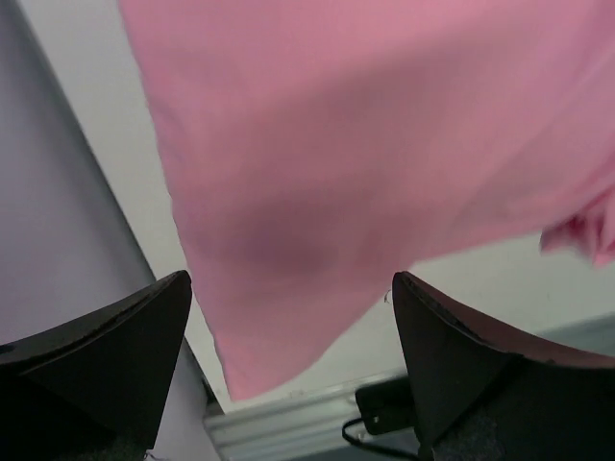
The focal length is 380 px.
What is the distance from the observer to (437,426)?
10.0 cm

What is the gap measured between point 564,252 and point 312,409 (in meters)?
0.322

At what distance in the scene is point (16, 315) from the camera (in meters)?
0.277

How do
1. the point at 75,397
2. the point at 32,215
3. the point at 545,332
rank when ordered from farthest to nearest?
the point at 545,332 → the point at 32,215 → the point at 75,397

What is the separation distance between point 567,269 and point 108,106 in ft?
1.549

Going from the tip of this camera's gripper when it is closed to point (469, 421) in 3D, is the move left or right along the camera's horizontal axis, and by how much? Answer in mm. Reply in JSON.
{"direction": "right", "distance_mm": 40}

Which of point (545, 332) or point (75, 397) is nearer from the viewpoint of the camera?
point (75, 397)

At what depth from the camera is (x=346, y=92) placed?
0.850 feet

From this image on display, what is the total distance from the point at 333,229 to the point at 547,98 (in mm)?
190

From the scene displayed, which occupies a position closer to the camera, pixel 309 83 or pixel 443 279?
pixel 309 83

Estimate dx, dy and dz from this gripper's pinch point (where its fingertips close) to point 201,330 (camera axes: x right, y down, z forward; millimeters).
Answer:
(-110, 89, 269)

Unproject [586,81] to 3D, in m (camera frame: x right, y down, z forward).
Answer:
(0.208, -0.114, 0.277)

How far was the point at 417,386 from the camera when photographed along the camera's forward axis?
119 millimetres

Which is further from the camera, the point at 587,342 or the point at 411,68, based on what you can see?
the point at 587,342

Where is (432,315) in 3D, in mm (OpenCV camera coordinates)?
(35, 22, 103)

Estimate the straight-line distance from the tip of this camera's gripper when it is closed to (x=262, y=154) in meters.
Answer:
0.147

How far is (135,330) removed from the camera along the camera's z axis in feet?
0.329

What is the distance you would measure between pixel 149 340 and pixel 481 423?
0.289 ft

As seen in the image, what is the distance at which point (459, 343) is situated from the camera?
0.086m

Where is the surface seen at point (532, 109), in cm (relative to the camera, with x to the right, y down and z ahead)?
(17.4, -9.5, 28.5)

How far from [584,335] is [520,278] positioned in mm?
106

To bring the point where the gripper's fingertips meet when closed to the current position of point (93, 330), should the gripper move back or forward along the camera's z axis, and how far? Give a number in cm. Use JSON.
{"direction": "back", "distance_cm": 6.2}

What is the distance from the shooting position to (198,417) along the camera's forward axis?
17.79 inches

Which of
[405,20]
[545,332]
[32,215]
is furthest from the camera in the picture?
[545,332]

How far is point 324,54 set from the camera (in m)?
0.246

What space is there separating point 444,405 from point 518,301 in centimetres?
35.3

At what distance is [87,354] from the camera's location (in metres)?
0.079
